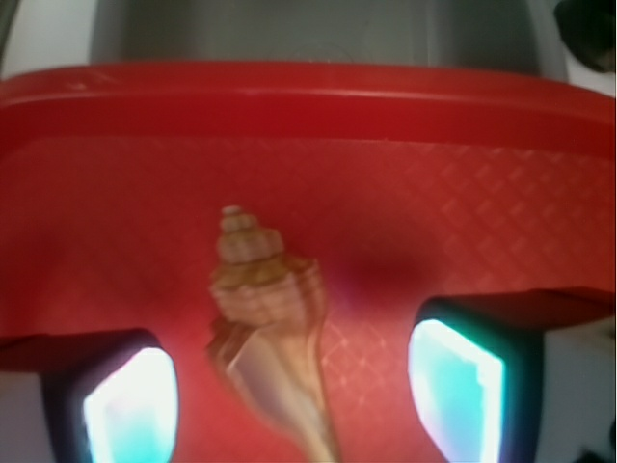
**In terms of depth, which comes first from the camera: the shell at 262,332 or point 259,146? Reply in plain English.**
The shell at 262,332 and point 259,146 differ in depth, and the closer of them is the shell at 262,332.

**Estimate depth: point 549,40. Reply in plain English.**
By my estimate, point 549,40 is 11.0 cm from the camera.

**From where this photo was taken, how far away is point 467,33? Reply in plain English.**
The range from the camera to point 467,33 is 13.2 cm.

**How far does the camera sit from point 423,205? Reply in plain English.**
Point 423,205 appears at a camera distance of 9.9 cm.

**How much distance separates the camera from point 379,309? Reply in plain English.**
From where the picture was taken, point 379,309 is about 9.7 cm away.

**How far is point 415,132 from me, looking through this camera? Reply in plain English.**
In camera coordinates, point 415,132 has a depth of 9.7 cm.

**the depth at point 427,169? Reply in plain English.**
Point 427,169 appears at a camera distance of 9.9 cm.

